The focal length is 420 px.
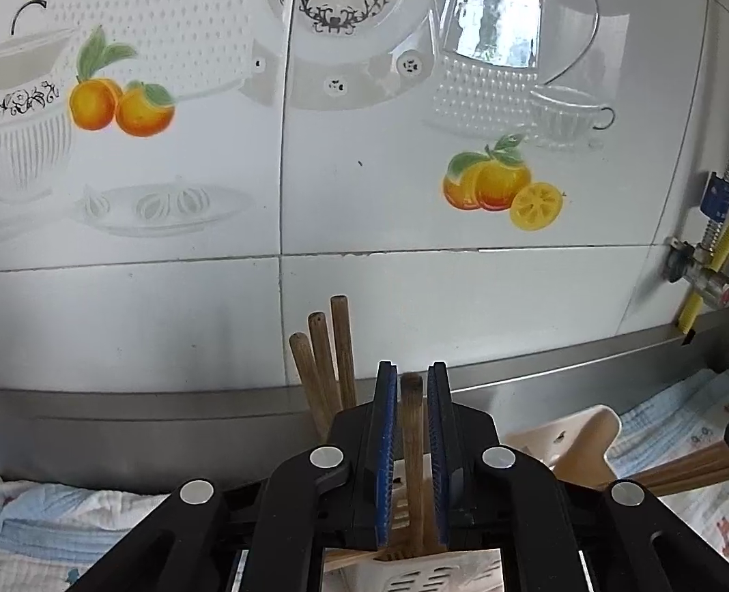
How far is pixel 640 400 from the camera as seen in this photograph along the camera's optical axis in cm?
43.4

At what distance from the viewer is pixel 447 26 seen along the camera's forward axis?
19.7 cm

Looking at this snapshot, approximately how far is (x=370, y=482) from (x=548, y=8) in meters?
0.269

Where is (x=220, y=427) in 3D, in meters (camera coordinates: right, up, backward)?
(-0.105, -0.096, -0.283)

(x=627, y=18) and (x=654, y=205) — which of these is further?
(x=654, y=205)

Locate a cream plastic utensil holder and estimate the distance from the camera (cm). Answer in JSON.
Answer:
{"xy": [421, 588], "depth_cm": 22.2}

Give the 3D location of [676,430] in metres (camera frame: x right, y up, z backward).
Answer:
(0.382, -0.178, -0.400)

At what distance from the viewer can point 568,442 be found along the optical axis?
0.896 ft

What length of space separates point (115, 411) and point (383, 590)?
22.1cm

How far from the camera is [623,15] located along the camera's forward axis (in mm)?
204

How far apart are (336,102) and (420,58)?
0.053m

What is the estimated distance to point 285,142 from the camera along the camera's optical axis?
21.7 cm

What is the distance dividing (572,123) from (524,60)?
61 mm

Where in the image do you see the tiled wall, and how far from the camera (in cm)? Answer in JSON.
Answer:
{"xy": [134, 304], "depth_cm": 24.6}

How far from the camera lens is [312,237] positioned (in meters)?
0.251

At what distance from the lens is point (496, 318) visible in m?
0.326

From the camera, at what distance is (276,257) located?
254mm

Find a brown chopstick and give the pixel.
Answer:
[412,442]

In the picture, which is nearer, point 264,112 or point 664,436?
point 264,112

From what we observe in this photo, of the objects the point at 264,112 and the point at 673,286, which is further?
the point at 673,286
